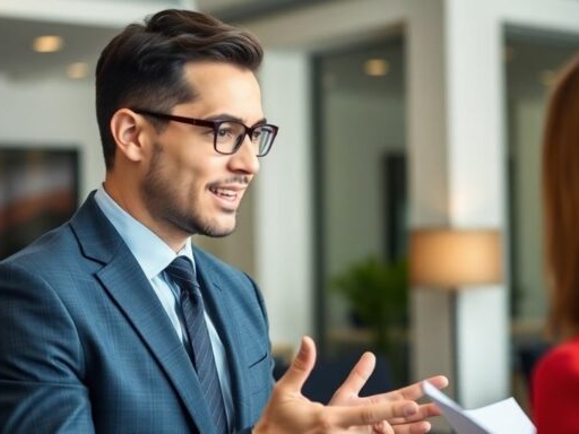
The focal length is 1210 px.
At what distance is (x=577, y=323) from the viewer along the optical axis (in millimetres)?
1095

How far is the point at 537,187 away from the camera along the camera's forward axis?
772cm

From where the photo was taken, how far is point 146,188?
2.04m

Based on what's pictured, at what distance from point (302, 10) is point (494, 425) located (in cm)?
693

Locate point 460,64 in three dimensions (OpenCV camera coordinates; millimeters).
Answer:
(984, -874, 6943)

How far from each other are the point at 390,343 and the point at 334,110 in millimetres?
1706

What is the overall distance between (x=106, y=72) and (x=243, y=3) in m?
6.38

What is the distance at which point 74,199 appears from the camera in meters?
9.78

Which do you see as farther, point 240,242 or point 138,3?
point 240,242

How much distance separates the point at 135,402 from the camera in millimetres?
1826

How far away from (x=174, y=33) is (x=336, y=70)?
6411 millimetres

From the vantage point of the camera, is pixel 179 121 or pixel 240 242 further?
pixel 240 242

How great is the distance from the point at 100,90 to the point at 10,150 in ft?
24.9

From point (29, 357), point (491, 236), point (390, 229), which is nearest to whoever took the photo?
point (29, 357)

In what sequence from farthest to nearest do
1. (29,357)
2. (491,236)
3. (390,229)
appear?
1. (390,229)
2. (491,236)
3. (29,357)

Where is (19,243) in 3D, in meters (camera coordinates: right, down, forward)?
(-2.10, 0.21, 9.52)

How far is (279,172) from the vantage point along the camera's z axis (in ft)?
28.5

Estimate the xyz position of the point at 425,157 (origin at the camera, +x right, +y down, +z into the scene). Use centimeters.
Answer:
(80, -35, 709)

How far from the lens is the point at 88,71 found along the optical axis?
9.03 meters

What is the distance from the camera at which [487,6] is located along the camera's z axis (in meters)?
7.09

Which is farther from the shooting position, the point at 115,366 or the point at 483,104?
the point at 483,104

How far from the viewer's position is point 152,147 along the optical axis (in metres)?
2.06

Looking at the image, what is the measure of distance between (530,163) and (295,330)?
85.4 inches
